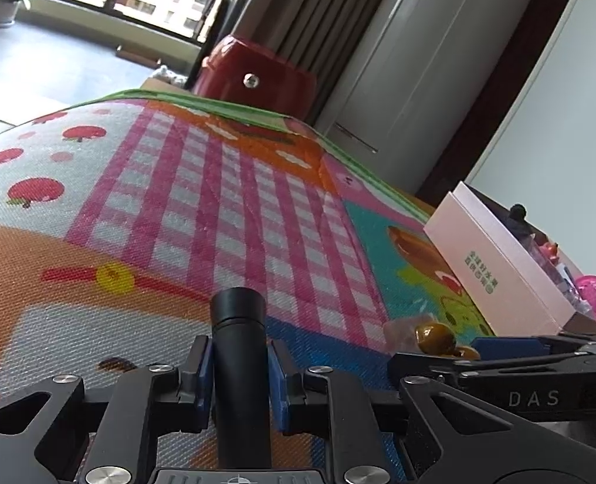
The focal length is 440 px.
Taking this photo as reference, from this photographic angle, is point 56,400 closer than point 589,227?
Yes

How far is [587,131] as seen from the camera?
0.643 m

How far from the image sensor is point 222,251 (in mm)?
236

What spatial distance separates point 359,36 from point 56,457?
4.132 ft

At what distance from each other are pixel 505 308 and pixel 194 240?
26.5 centimetres

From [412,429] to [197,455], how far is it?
7.8cm

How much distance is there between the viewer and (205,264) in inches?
8.58

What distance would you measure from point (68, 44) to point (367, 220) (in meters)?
2.519

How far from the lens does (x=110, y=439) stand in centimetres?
6.7

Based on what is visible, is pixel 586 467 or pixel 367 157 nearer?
pixel 586 467

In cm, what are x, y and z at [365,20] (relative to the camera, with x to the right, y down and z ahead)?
(20.5, -61.9, 112.6)

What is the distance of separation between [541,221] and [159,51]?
259.9 centimetres

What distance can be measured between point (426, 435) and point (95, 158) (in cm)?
24.3

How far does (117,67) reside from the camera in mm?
2186

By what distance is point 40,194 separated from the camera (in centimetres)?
20.0

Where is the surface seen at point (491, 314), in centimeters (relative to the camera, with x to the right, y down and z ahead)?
(17.0, 6.2, 35.6)

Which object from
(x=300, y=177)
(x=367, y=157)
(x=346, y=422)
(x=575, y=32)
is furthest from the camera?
(x=367, y=157)

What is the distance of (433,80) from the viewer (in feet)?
3.275

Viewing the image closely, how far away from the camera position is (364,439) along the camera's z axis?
7.4cm

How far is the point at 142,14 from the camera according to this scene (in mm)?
2567

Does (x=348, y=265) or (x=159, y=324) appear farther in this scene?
(x=348, y=265)

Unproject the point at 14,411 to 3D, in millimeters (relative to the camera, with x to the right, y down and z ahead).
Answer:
(-56, 35, 71)

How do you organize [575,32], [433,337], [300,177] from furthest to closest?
[575,32] > [300,177] > [433,337]
